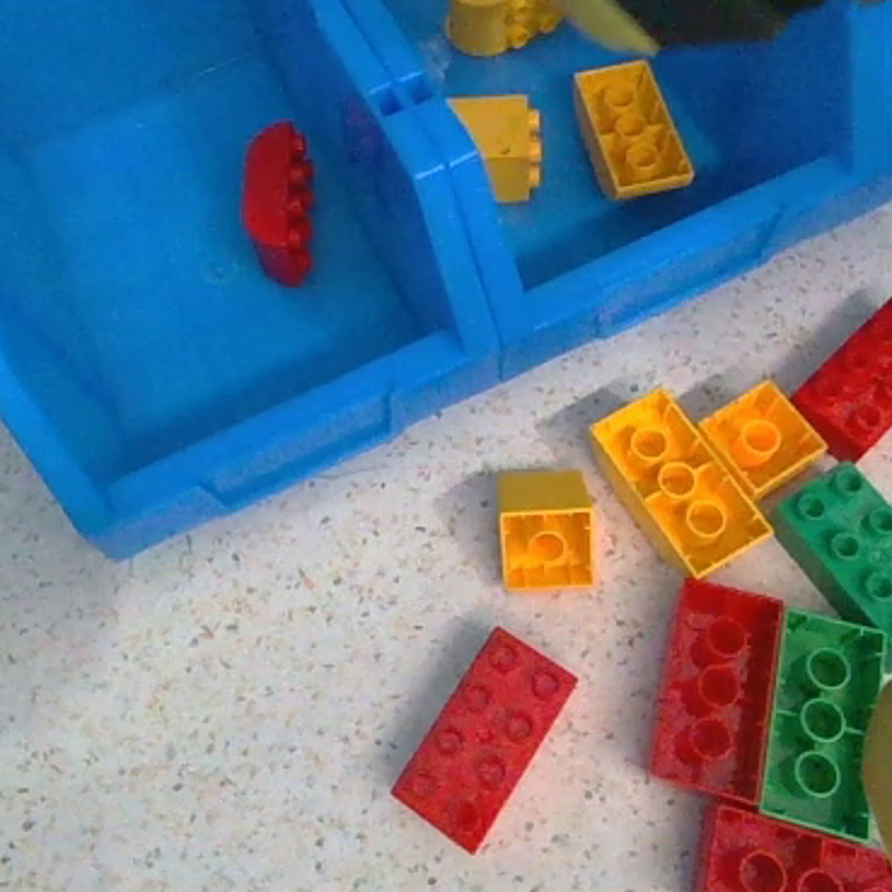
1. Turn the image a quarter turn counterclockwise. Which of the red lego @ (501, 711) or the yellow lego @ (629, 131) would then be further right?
the red lego
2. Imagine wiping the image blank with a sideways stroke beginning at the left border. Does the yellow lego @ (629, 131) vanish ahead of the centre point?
no
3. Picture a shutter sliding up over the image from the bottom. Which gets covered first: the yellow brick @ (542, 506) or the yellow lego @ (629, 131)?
the yellow brick
